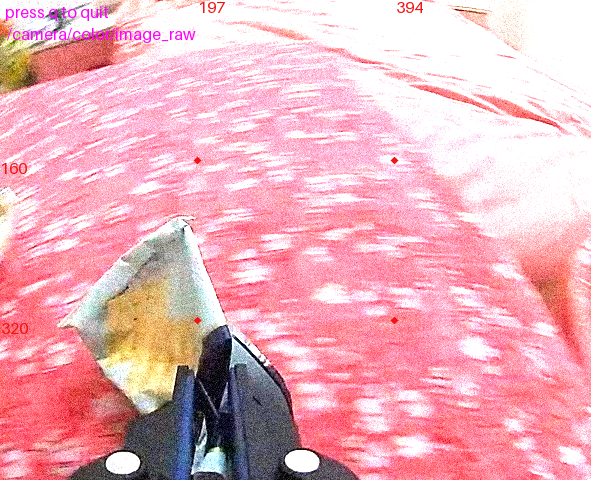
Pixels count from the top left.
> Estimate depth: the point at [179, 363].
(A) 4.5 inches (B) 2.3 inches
A
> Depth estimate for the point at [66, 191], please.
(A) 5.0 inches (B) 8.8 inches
B
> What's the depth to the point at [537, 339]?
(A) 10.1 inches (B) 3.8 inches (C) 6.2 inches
C
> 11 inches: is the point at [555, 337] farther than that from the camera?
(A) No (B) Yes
A
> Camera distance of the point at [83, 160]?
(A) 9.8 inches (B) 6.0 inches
A
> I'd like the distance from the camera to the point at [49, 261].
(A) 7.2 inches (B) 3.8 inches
A
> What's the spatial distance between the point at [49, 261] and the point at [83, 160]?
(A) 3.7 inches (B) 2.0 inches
A
